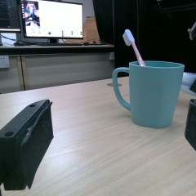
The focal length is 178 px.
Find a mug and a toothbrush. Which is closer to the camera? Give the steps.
Mug: at (152, 93), depth ≈ 26.8 cm
Toothbrush: at (131, 42), depth ≈ 33.1 cm
Compare the depths: 26.8 < 33.1
Answer: mug
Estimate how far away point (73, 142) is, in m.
0.248
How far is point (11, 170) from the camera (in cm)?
6.5
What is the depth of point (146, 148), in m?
0.237
